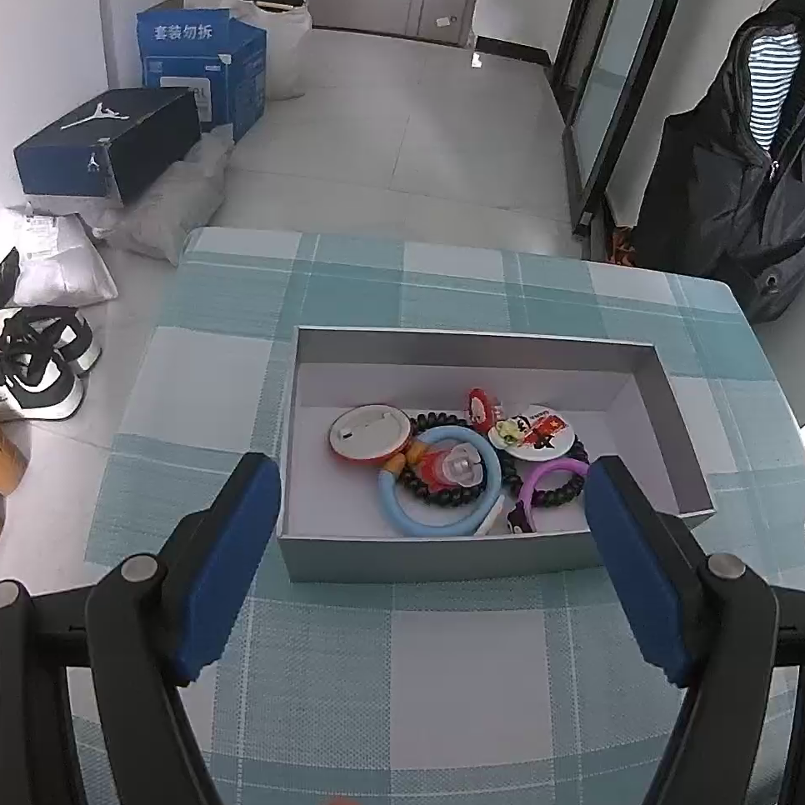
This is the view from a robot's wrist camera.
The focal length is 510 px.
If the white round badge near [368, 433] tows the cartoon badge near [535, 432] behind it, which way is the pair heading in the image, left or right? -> left
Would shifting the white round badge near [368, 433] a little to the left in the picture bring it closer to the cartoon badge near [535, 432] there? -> no
